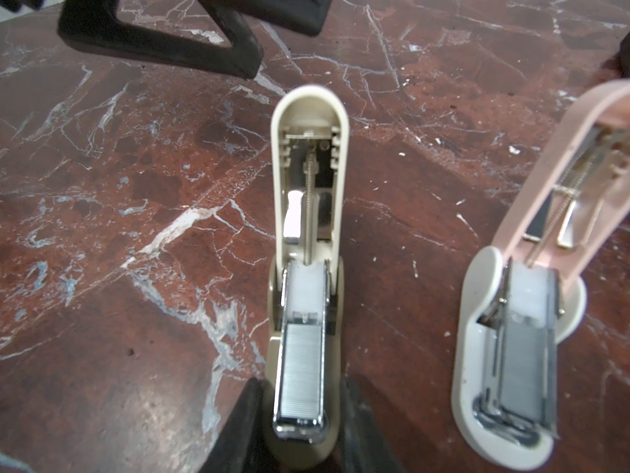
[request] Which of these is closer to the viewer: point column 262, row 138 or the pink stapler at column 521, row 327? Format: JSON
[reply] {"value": "pink stapler at column 521, row 327"}
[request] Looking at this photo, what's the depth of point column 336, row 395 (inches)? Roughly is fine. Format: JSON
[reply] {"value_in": 3}
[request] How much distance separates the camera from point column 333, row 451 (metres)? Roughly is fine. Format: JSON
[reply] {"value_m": 0.09}
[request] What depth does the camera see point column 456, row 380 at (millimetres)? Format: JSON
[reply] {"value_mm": 99}
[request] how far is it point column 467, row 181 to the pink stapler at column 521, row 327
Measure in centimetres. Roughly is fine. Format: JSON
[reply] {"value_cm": 8}
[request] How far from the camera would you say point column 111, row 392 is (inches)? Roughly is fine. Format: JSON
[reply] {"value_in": 4}
